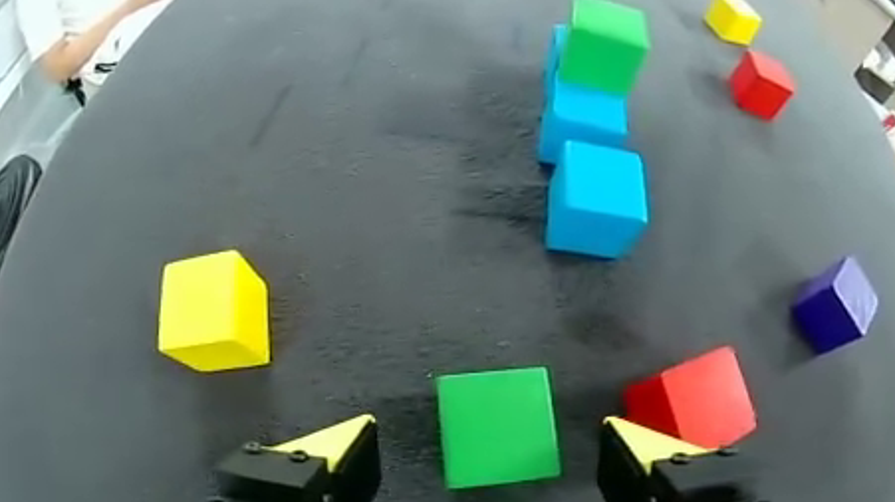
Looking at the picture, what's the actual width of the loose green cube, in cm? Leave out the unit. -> 3
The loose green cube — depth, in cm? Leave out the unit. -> 10
